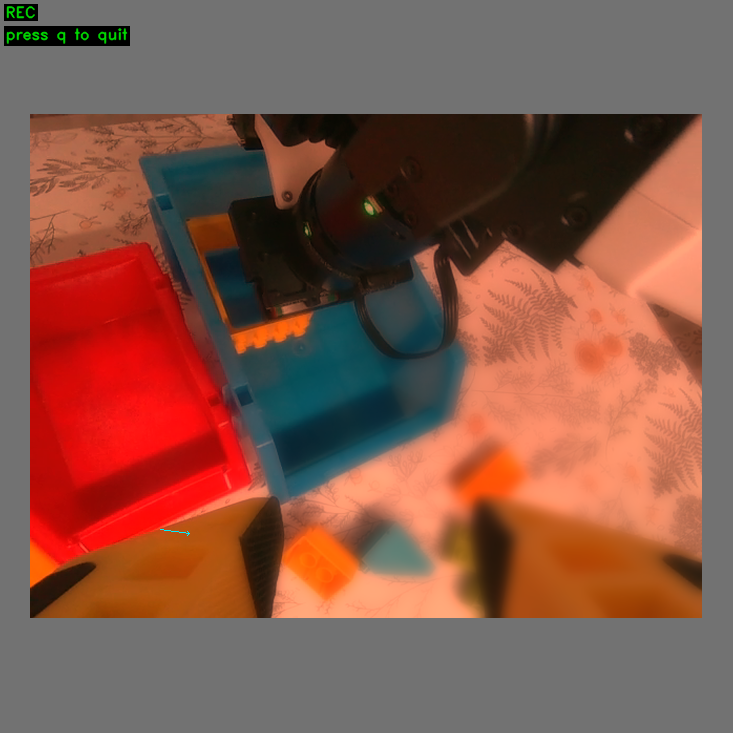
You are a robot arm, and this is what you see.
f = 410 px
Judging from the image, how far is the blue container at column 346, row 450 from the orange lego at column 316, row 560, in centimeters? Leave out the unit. 8.3
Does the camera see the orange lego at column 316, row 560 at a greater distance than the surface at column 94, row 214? No
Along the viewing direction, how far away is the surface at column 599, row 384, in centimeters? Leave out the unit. 45.5
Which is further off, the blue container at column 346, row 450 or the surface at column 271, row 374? surface at column 271, row 374
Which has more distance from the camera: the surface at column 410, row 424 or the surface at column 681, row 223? surface at column 410, row 424
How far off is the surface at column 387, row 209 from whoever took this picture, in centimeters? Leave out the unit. 14.3
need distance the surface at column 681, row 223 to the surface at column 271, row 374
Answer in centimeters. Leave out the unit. 30.6
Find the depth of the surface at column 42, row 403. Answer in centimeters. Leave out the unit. 29.3
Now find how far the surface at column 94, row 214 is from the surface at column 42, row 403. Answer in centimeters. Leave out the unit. 17.1
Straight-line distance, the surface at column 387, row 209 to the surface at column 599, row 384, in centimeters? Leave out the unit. 40.7
